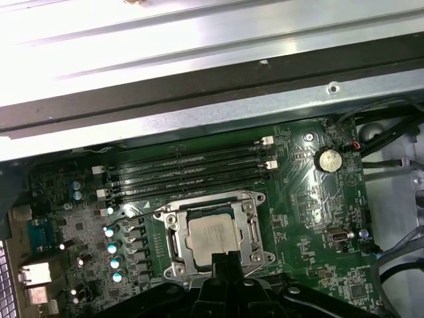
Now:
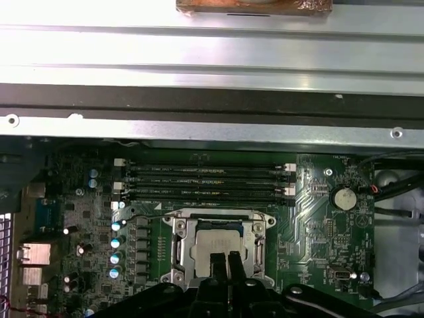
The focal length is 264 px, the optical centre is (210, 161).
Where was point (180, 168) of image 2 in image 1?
[160, 163]
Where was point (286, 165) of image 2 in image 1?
[263, 139]
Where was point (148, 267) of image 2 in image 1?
[150, 265]
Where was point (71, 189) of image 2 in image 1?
[59, 205]
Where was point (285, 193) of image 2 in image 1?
[268, 167]
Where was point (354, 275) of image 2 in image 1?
[352, 235]
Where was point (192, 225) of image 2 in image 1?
[182, 217]
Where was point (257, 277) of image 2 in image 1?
[256, 254]
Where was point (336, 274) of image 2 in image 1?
[333, 237]
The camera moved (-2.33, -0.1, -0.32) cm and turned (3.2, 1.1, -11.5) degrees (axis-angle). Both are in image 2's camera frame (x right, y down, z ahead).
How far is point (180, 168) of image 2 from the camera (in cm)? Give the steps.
Same point in image 1: (160, 163)
Lens distortion: small
With the camera's turn undone = (160, 163) rotated by (-3.2, -1.1, 11.5) degrees = (154, 167)
Disparity in x = 154 - 180 = -26 px
Pixels from centre = 154 - 210 = -56 px
Depth = (focal length * move right - pixels from centre * move ahead) / disparity = (264 * (-2.33) - (-56) * (-0.32)) / (-26) = (-615.12 - 17.92) / (-26) = -633.04 / (-26) = 24.3 cm
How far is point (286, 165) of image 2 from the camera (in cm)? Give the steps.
Same point in image 1: (263, 139)
Lens distortion: small
With the camera's turn undone = (263, 139) rotated by (-3.2, -1.1, 11.5) degrees = (260, 164)
Disparity in x = 260 - 286 = -26 px
Pixels from centre = 260 - 210 = 50 px
Depth = (focal length * move right - pixels from centre * move ahead) / disparity = (264 * (-2.33) - 50 * (-0.32)) / (-26) = (-615.12 - (-16)) / (-26) = -599.12 / (-26) = 23.0 cm
